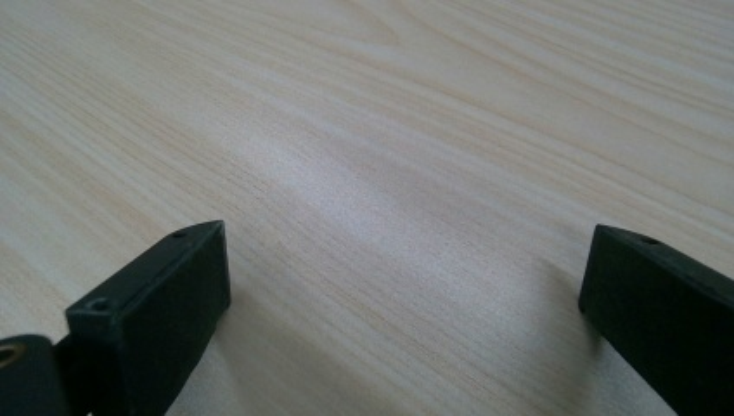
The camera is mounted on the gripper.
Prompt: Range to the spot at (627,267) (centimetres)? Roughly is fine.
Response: Roughly 7 cm.

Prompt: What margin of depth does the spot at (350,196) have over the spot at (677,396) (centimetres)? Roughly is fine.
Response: Roughly 5 cm.

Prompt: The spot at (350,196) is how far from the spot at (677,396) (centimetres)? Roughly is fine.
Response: Roughly 8 cm.

